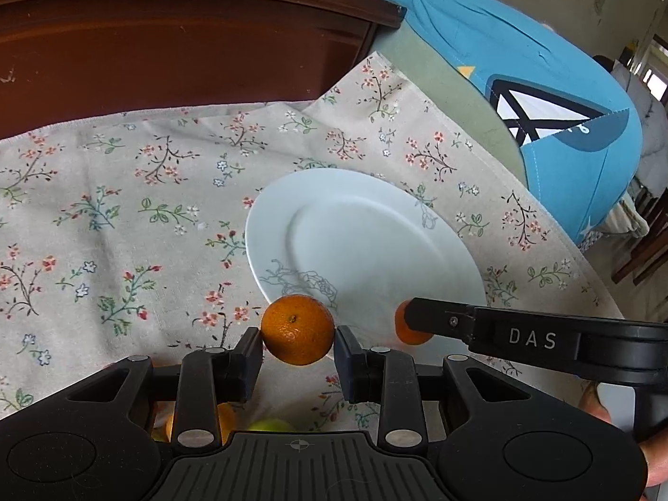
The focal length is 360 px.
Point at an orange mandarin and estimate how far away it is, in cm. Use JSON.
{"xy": [297, 328], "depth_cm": 14.0}
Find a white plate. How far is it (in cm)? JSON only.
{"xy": [375, 225], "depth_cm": 30.5}
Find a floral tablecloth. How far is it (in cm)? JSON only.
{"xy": [62, 231], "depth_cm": 20.5}
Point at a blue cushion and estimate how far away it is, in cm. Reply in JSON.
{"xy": [537, 79], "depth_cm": 23.8}
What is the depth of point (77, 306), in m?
0.179
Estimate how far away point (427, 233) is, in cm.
31.6
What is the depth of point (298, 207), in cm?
28.6
